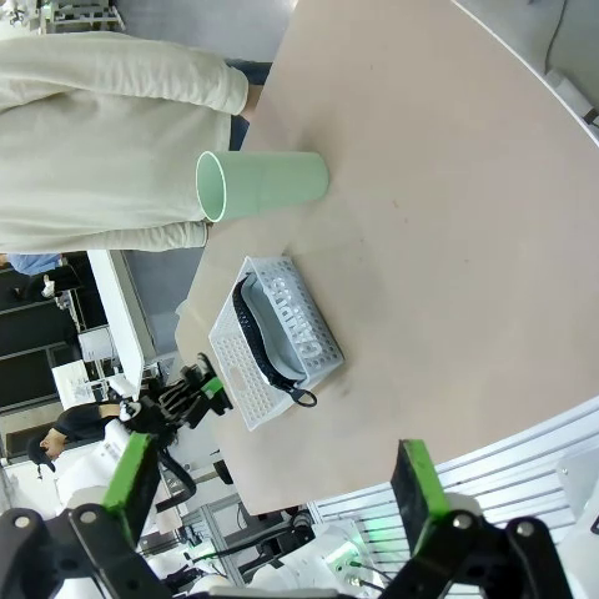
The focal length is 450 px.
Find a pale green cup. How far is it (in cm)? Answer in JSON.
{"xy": [240, 184], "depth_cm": 47.1}
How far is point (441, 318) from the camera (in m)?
0.450
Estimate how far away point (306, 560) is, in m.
0.732
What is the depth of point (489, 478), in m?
0.513
